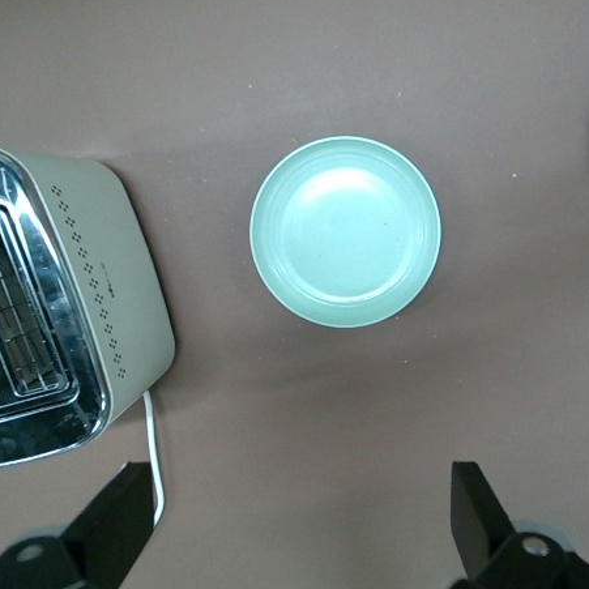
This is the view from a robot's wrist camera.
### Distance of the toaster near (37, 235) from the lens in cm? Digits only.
37.5

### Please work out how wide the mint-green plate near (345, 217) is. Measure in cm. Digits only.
19.8

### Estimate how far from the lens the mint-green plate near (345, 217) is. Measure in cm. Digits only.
54.2

